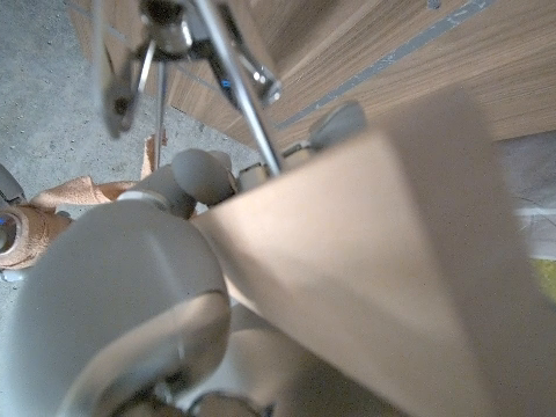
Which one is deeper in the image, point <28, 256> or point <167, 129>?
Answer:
point <167, 129>
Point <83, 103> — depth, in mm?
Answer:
683 millimetres
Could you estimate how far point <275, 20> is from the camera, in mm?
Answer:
379 millimetres
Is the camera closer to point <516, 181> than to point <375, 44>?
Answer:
nope
